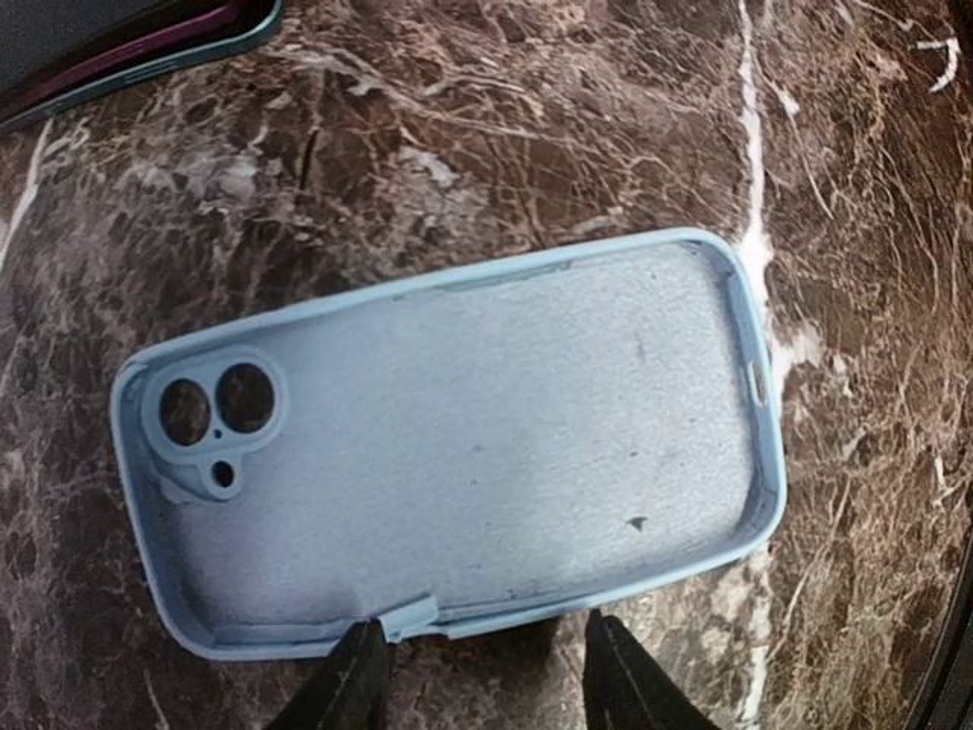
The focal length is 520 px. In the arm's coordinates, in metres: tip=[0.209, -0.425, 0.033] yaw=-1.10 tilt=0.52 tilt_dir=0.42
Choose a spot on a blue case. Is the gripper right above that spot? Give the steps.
Blue case: pixel (522, 440)
Where the gripper would land: (484, 617)
Error right in the image ~ 0.008 m
Error up in the image ~ 0.041 m
Image right, in the arm's axes = (cos(yaw), sin(yaw)) = (cos(-1.10), sin(-1.10)) = (0.454, -0.891)
Image up, in the arm's axes = (-sin(yaw), cos(yaw)) = (0.891, 0.454)
Move = error right * image right + error up * image up = 0.008 * (0.454, -0.891) + 0.041 * (0.891, 0.454) = (0.040, 0.011) m
Goal = tip + move = (0.209, -0.425) + (0.040, 0.011) = (0.249, -0.414) m
Distance to move = sqrt(0.040**2 + 0.011**2) = 0.041 m
Lined up (within 0.02 m)? 0.041 >= 0.02, so no
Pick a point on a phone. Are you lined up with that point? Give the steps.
Phone: pixel (221, 29)
Where the gripper would land: (484, 617)
Error right in the image ~ -0.071 m
Error up in the image ~ 0.153 m
Image right, in the arm's axes = (cos(yaw), sin(yaw)) = (cos(-1.10), sin(-1.10)) = (0.454, -0.891)
Image up, in the arm's axes = (-sin(yaw), cos(yaw)) = (0.891, 0.454)
Move = error right * image right + error up * image up = -0.071 * (0.454, -0.891) + 0.153 * (0.891, 0.454) = (0.104, 0.133) m
Goal = tip + move = (0.209, -0.425) + (0.104, 0.133) = (0.313, -0.292) m
Distance to move = sqrt(0.104**2 + 0.133**2) = 0.169 m
Lined up (within 0.02 m)? 0.169 >= 0.02, so no
